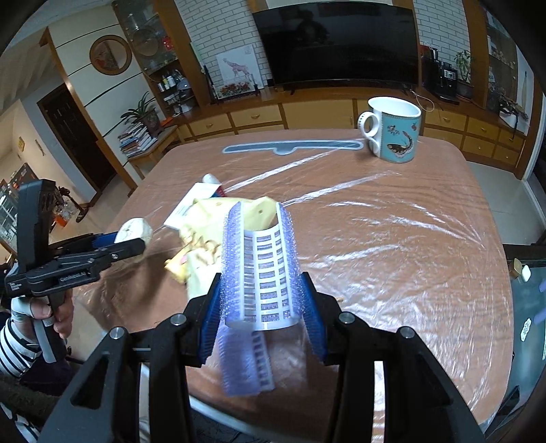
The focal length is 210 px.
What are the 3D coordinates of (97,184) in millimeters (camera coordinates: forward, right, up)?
(2577, -2678, 743)

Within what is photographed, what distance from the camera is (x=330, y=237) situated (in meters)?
0.222

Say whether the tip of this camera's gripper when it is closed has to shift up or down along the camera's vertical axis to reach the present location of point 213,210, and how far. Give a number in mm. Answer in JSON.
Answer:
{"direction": "up", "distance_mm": 55}

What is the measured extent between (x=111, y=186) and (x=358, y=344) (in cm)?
362.8

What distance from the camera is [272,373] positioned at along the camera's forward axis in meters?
0.152

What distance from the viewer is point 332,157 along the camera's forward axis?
0.306m

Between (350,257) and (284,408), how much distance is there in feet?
0.522

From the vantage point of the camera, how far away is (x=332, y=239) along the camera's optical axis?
0.723ft

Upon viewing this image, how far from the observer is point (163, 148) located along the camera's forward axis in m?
1.668

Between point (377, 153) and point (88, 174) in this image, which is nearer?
point (377, 153)

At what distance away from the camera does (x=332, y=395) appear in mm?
127

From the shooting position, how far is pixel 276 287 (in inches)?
4.16

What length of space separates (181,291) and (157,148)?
5.875 feet

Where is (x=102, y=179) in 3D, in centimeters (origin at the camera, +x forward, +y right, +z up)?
(264.4, -262.4, 83.6)

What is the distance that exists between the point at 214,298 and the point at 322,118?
168.8 cm

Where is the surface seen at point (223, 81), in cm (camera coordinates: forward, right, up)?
(173.2, -40.8, 152.6)

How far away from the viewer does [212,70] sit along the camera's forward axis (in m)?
1.664

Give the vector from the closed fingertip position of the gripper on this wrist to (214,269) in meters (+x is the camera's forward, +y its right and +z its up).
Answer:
(0.049, -0.043, 0.003)

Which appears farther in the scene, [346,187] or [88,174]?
[88,174]

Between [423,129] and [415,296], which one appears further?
[423,129]

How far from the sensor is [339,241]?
0.709 feet

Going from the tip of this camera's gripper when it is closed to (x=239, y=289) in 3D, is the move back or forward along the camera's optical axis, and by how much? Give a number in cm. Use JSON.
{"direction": "back", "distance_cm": 2.6}

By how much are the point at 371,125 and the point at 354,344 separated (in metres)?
0.296

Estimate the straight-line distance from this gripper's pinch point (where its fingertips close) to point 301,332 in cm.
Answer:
7.7

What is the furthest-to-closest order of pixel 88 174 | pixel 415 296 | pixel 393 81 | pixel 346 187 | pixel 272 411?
1. pixel 88 174
2. pixel 393 81
3. pixel 346 187
4. pixel 415 296
5. pixel 272 411

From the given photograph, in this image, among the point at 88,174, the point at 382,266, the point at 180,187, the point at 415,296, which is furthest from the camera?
the point at 88,174

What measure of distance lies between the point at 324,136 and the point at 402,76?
5.157 ft
